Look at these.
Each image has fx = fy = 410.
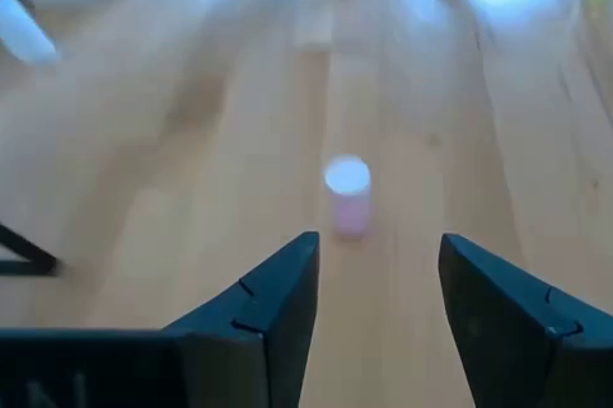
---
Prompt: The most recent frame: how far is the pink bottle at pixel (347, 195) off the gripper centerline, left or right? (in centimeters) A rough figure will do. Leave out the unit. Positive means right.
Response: -1

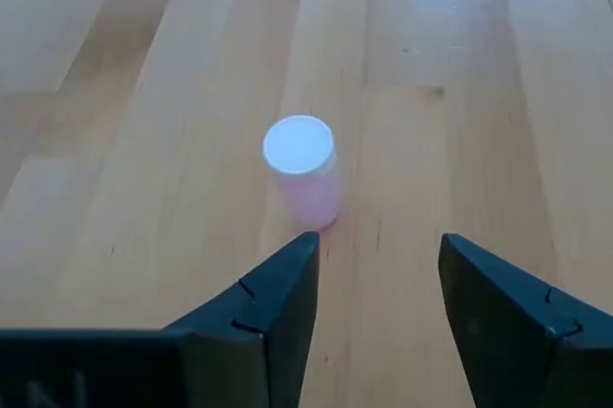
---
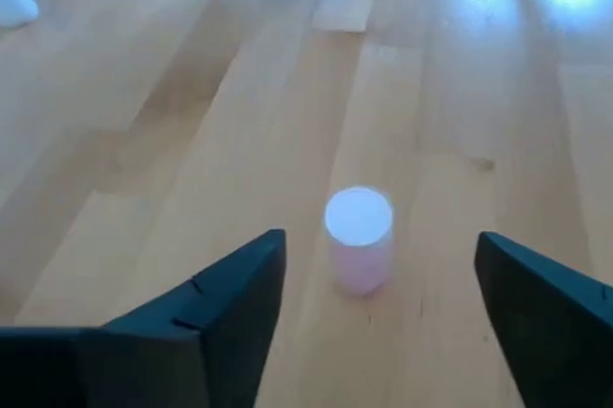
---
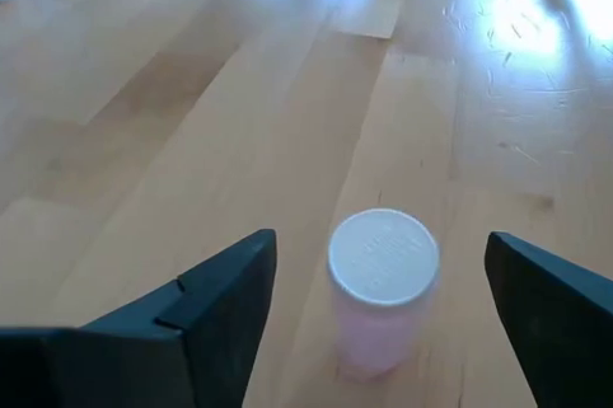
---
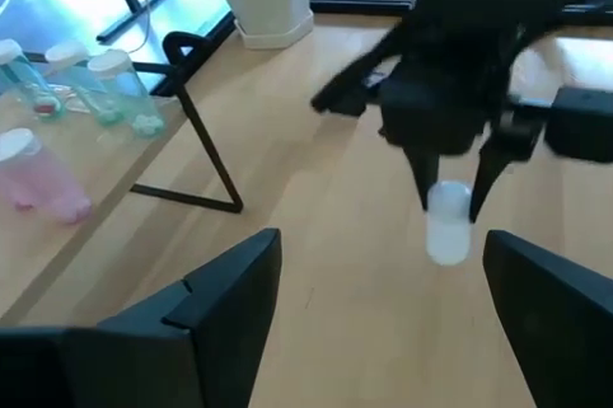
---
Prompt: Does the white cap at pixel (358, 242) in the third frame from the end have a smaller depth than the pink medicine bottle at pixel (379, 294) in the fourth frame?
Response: no

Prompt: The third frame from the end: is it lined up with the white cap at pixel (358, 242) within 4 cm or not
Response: yes

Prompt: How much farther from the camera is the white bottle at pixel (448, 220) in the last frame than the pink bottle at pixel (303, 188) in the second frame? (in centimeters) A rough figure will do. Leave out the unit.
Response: 15

